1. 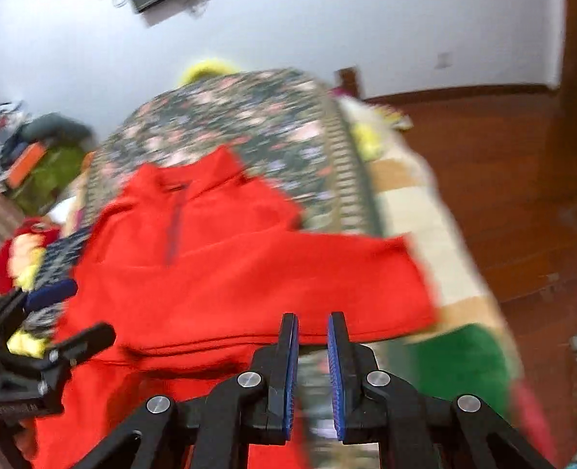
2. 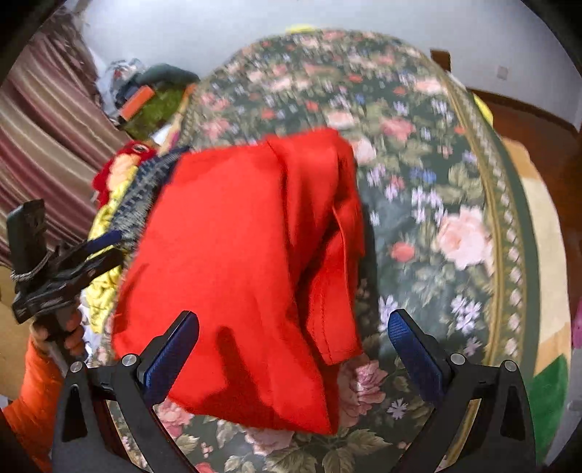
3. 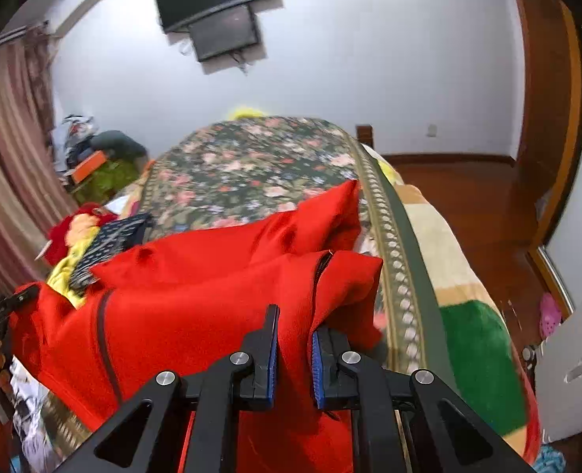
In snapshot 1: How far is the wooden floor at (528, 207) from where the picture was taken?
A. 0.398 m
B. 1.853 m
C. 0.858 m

C

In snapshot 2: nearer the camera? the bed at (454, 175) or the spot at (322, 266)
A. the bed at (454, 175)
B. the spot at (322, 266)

B

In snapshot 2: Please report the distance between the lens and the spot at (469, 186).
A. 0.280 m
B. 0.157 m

B

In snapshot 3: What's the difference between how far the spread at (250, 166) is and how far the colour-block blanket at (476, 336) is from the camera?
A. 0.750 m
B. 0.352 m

B

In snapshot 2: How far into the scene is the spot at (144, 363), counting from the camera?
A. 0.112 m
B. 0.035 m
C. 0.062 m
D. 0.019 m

C

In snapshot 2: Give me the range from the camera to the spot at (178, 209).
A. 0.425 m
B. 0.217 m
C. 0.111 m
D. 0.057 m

B

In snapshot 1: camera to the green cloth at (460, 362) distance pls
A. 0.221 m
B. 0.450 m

A

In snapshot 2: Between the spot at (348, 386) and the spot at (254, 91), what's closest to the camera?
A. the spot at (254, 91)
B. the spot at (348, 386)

B

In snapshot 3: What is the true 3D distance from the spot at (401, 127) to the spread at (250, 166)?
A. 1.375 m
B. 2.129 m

A

